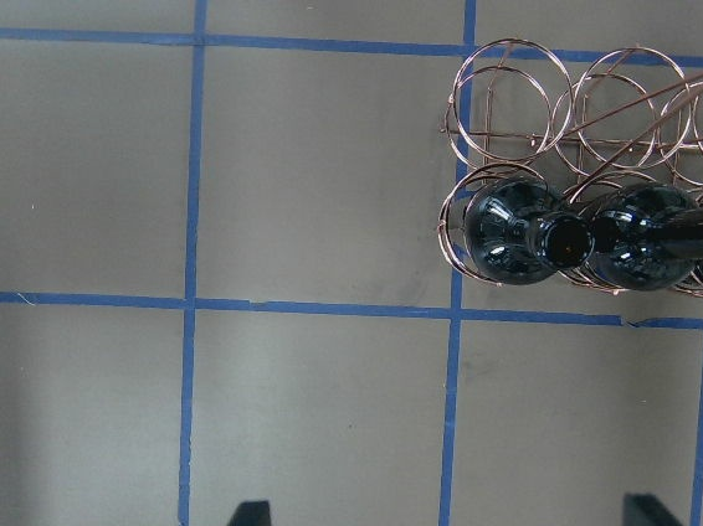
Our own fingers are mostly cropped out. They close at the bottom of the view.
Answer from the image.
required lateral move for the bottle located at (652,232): Right
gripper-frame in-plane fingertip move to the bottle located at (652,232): 139 millimeters to the right and 76 millimeters up
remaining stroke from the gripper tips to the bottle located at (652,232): 196 millimeters
